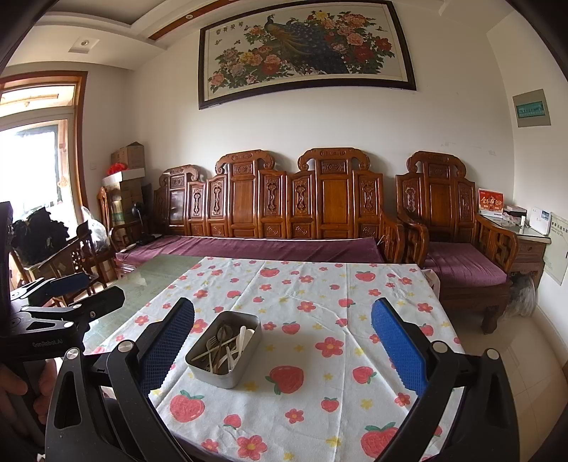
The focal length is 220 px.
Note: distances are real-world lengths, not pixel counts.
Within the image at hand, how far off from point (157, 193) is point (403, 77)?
8.021 ft

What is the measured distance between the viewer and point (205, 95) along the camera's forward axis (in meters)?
1.55

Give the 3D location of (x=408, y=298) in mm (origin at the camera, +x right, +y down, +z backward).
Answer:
(416, 193, -621)

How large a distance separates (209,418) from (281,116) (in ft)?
5.79

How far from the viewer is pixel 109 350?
1.419ft

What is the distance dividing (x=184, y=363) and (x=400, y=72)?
2.03 m

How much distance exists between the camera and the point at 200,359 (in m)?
0.45

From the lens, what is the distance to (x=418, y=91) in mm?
1123

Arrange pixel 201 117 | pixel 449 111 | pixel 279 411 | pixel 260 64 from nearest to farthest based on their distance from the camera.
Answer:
pixel 279 411, pixel 449 111, pixel 260 64, pixel 201 117

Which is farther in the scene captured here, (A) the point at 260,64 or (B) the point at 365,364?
(A) the point at 260,64

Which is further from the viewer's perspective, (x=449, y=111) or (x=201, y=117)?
(x=201, y=117)

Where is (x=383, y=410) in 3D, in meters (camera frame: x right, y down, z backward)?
(0.194, 0.328, -0.291)

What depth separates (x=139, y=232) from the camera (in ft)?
5.81

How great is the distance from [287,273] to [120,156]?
2209 mm

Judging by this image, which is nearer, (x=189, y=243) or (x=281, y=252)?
(x=281, y=252)

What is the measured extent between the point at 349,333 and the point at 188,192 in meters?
1.81

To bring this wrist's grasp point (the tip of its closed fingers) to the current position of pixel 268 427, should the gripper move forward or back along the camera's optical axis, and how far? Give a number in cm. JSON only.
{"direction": "forward", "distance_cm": 16.2}

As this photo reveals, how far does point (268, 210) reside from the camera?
164.3 cm

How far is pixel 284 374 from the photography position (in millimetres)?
420

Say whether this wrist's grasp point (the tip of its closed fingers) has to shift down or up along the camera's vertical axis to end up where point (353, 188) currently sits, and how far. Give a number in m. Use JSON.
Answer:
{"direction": "up", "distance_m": 0.399}

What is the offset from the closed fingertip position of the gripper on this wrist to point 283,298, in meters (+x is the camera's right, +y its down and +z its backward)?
(0.003, 0.157, -0.577)

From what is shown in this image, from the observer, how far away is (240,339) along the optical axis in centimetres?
49.9

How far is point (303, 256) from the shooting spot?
1.28 metres

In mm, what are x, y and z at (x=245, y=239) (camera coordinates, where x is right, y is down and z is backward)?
(-278, -2, -1640)

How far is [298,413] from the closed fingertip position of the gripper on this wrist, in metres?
0.35

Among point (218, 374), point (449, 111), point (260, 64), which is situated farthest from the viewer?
point (260, 64)

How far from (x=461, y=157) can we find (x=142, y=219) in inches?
110.59
